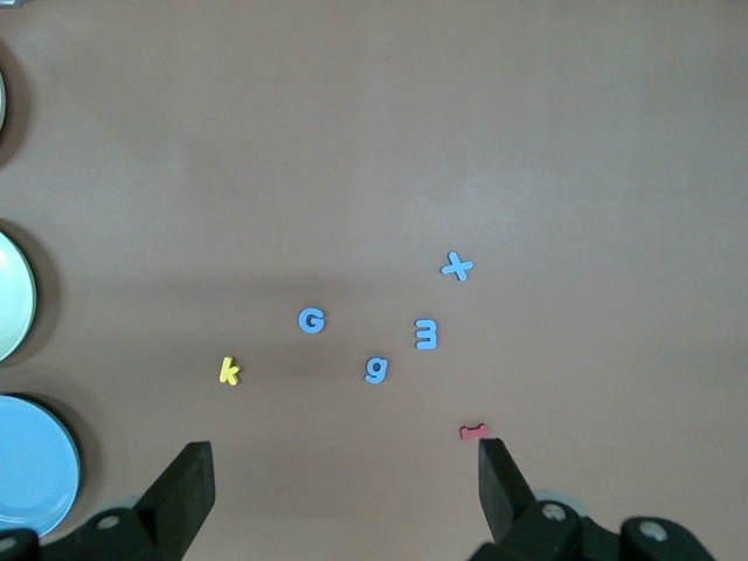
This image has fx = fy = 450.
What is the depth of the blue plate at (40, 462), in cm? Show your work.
Physical size: about 17.0 cm
Edges: (40, 407), (40, 534)
Apparent size = 534 - 407 = 127 px
Depth = focal length * physical size / apparent size = 450 * 17.0 / 127 = 60.2 cm
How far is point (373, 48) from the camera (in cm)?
53.0
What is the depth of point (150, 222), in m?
0.56
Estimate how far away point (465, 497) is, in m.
0.58
